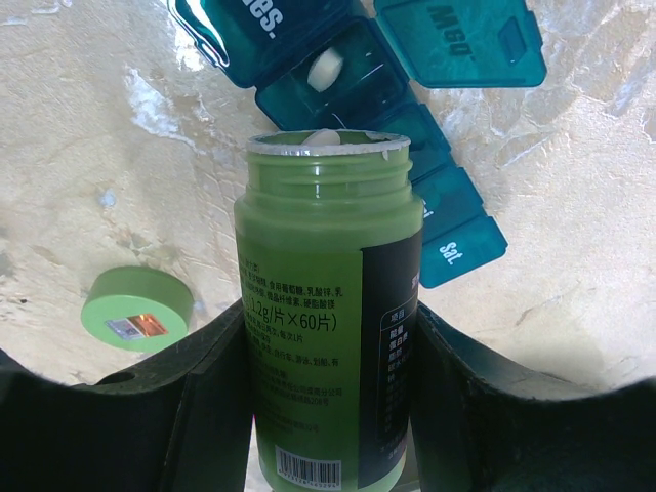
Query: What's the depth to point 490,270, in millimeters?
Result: 211 millimetres
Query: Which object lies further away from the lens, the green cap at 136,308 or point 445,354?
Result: the green cap at 136,308
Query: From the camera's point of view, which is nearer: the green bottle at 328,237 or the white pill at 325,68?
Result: the green bottle
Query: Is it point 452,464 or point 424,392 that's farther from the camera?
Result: point 424,392
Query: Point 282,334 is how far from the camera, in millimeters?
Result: 95 millimetres
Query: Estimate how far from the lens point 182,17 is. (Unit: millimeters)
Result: 97 millimetres
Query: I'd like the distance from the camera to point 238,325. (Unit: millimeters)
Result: 107 millimetres
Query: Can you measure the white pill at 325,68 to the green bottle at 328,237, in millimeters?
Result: 55 millimetres
